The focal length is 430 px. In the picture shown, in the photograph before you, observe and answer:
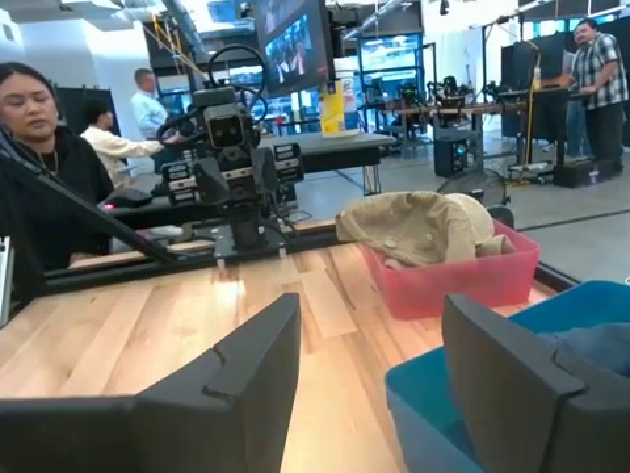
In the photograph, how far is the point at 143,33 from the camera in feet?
15.043

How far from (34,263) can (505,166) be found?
4463mm

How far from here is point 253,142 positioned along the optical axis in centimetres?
58.9

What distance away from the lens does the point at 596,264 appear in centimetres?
233.8

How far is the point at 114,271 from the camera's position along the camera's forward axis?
0.745 meters

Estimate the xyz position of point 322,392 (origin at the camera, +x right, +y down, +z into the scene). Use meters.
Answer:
(0.007, 0.142, 0.389)

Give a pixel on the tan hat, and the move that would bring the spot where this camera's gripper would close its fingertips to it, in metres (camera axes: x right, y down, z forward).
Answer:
(424,224), offset (0.129, -0.036, 0.451)

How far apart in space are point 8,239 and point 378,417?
626 millimetres

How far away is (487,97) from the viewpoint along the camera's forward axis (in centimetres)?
461.6

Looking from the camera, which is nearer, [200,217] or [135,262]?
[135,262]

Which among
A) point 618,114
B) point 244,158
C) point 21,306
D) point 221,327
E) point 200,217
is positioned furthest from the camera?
point 618,114

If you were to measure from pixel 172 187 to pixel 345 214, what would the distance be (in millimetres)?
229

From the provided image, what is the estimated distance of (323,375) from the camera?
1.352ft

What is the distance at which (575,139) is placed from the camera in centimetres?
395.2

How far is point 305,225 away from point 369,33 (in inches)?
189.66

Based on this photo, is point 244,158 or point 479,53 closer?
point 244,158

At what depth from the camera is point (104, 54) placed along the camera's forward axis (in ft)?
14.978

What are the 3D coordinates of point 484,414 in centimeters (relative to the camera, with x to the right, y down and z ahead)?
(3.3, 3.5, 8.1)
